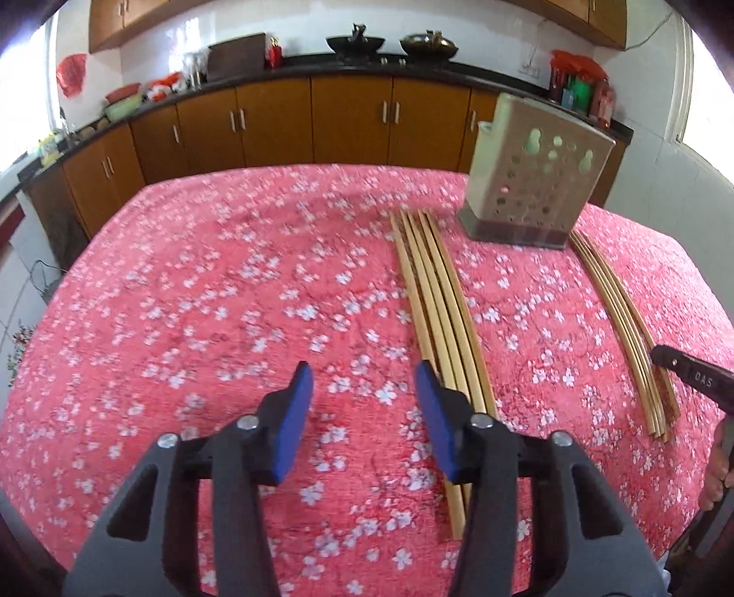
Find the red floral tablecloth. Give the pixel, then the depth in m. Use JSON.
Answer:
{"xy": [207, 298], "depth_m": 0.189}

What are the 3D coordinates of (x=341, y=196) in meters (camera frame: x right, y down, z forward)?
(-0.026, -0.112, 0.291)

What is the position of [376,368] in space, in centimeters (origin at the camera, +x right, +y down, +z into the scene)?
(0.7, 4.0, 16.0)

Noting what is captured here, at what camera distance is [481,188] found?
226mm

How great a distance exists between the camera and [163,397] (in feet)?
0.439

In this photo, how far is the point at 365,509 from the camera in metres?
0.107

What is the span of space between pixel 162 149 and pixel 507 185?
1783 mm

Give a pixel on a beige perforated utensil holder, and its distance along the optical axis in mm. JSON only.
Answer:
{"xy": [537, 183], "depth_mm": 203}

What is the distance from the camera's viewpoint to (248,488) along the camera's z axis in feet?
0.168

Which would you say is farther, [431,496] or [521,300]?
[521,300]

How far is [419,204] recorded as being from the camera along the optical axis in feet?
0.949

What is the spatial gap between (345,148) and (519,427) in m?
1.409

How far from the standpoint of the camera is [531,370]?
159mm

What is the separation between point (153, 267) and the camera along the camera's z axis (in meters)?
0.209

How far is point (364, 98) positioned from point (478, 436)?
4.558ft

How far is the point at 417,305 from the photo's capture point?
19.0 centimetres

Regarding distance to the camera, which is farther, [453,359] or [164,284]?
[164,284]

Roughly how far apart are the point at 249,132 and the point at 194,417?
1456 mm

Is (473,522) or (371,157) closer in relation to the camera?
(473,522)
